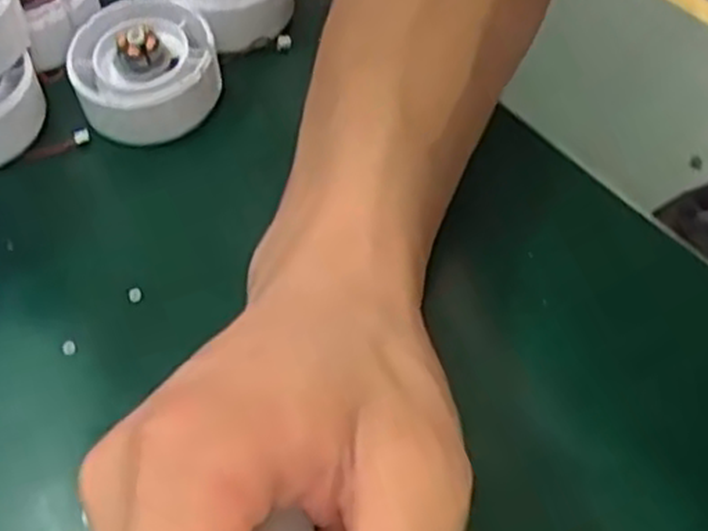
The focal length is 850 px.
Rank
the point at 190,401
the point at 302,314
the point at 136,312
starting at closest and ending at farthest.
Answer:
the point at 190,401
the point at 302,314
the point at 136,312

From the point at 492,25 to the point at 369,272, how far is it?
117 mm

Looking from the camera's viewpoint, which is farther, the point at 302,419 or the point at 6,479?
the point at 6,479

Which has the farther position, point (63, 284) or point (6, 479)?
point (63, 284)

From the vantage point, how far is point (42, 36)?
31.3 cm

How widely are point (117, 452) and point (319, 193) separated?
0.348ft

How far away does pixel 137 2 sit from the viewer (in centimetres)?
31.4

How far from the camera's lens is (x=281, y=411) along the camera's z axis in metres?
0.163

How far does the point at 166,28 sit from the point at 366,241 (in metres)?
0.146

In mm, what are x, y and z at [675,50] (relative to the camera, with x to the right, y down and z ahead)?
(456, -307, 1282)

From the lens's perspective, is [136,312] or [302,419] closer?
[302,419]

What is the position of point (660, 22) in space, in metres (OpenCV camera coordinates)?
(0.428, -0.342, 1.260)

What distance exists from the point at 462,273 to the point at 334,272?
85 mm

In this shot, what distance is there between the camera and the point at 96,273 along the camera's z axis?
0.276 metres

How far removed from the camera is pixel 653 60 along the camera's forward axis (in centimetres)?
127.5

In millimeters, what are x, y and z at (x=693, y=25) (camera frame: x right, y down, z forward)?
(479, -341, 1278)

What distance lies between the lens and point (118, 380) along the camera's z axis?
255mm

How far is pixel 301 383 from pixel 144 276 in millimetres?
122

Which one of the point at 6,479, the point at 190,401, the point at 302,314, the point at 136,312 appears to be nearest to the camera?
the point at 190,401

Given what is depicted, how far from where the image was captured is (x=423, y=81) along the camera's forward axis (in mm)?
260

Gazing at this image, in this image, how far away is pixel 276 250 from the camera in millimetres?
238

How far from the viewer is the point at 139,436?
15.6 centimetres
